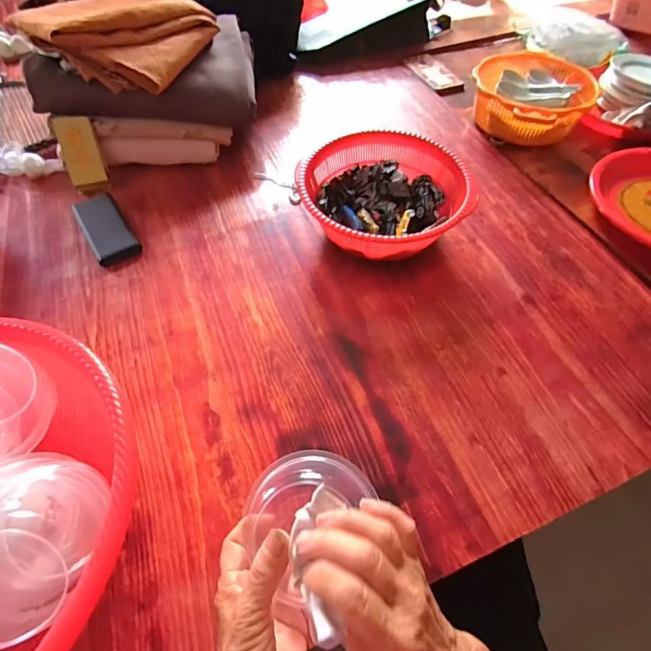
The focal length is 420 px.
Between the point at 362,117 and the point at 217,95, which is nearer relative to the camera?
the point at 217,95

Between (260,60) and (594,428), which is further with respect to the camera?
(260,60)

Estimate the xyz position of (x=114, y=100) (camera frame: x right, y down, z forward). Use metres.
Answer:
(-0.327, -0.349, 0.643)

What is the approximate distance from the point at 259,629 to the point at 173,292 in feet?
1.41

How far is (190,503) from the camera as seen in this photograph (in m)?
0.42

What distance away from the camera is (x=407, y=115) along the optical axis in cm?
83.5

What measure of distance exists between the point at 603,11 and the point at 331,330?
1.17 meters

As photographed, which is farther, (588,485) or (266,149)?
(266,149)

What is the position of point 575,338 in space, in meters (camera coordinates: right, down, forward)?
(0.320, 0.017, 0.530)

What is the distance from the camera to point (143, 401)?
48.5 centimetres

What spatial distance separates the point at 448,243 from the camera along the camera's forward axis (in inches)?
24.30

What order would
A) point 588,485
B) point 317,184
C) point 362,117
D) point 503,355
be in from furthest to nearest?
point 362,117
point 317,184
point 503,355
point 588,485

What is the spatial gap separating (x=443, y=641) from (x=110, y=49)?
2.652ft

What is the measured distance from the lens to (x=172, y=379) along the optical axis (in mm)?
501

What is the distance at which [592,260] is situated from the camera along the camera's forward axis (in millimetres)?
599

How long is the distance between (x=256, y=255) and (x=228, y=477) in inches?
12.56

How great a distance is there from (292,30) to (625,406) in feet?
3.06

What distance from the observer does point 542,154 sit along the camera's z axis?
0.76 metres

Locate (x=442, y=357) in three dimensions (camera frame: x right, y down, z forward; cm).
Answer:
(14.6, 3.9, 51.6)

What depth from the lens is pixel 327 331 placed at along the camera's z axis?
0.54 m

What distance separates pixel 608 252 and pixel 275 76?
2.435ft

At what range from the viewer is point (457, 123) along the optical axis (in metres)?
0.80

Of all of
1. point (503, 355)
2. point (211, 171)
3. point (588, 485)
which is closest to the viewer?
point (588, 485)
